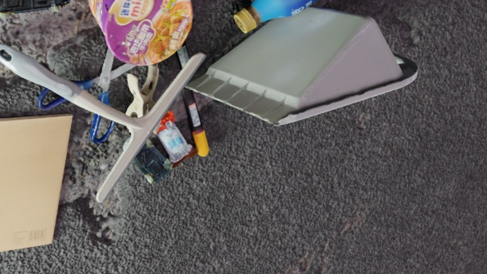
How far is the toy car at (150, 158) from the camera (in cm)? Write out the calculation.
Endpoints: (140, 149), (165, 178)
Physical size ≈ 5.4 cm
Size in the image = √((165 − 140)² + (178 − 149)²) = 38 px
Focal length ≈ 750 px
Depth = focal length × physical size / size in the image = 750 × 5.4 / 38 = 106.6 cm
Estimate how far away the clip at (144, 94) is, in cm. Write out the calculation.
Endpoints: (148, 65), (147, 112)
Physical size ≈ 6.3 cm
Size in the image = √((148 − 147)² + (112 − 65)²) = 47 px
Depth = focal length × physical size / size in the image = 750 × 6.3 / 47 = 100.5 cm
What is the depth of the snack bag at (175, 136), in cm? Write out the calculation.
Endpoints: (165, 113), (191, 157)
Physical size ≈ 7.2 cm
Size in the image = √((191 − 165)² + (157 − 113)²) = 51 px
Depth = focal length × physical size / size in the image = 750 × 7.2 / 51 = 105.9 cm
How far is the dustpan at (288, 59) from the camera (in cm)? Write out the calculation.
Endpoints: (188, 88), (379, 27)
Physical size ≈ 27.1 cm
Size in the image = √((379 − 188)² + (88 − 27)²) = 201 px
Depth = focal length × physical size / size in the image = 750 × 27.1 / 201 = 101.1 cm
